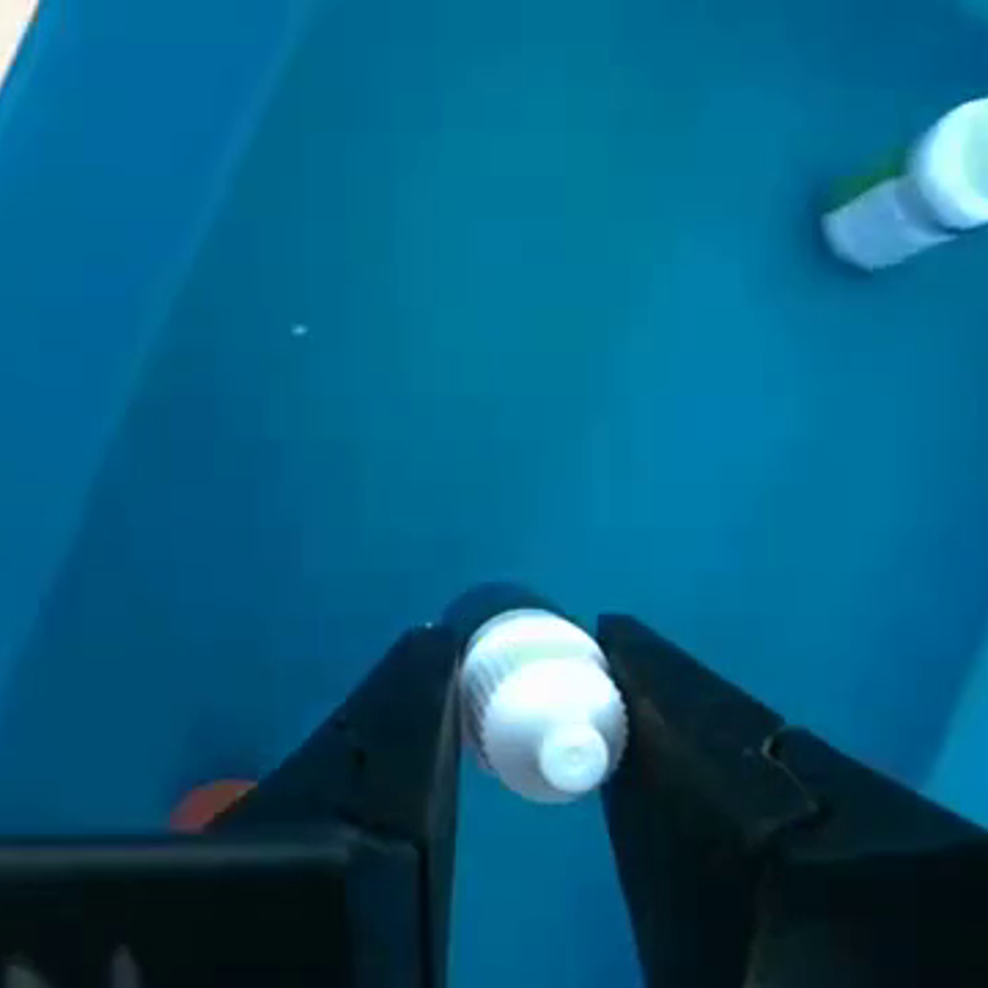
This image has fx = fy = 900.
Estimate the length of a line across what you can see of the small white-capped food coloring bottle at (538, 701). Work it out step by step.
Physical span ≈ 2.0 cm
Edge pixels: (497, 619), (584, 793)
Apparent span = √((584 - 497)² + (793 - 619)²) = 195 px
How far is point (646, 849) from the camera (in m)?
0.08
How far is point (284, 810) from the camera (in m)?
0.06
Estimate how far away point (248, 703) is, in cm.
14.8
